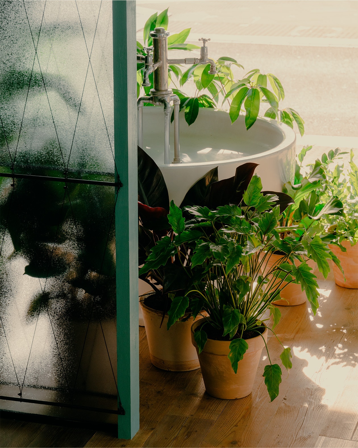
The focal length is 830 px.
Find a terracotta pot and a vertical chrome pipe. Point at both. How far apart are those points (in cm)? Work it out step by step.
Terracotta pot: pixel (223, 368), depth ≈ 237.1 cm
Vertical chrome pipe: pixel (176, 129), depth ≈ 288.8 cm
Offset in the image plane ≈ 75.7 cm
Depth offset = 288.8 - 237.1 = 51.7 cm
Straight-line distance = sqrt(offset in the image plane^2 + depth offset^2) = sqrt(75.7^2 + 51.7^2) = 91.7 cm
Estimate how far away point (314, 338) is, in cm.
275.0
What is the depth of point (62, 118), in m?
2.154
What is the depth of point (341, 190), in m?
3.052
